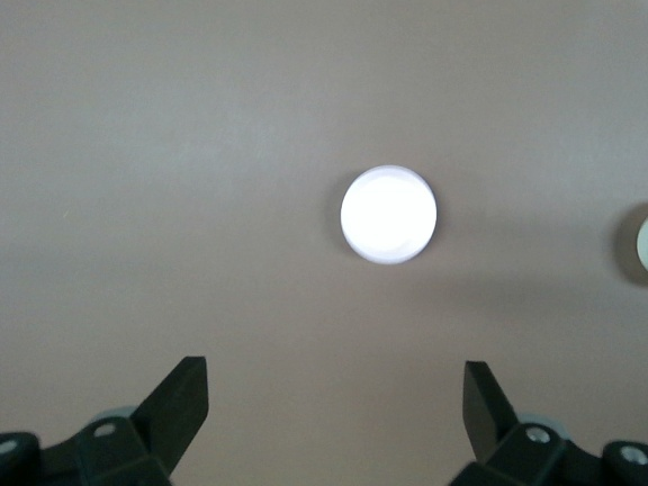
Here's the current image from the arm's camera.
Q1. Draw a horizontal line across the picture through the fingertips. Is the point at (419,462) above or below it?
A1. below

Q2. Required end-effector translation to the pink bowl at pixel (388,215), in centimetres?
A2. 4.3cm to the right, then 3.3cm up, then 42.0cm forward

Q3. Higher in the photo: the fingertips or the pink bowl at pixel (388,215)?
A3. the pink bowl at pixel (388,215)

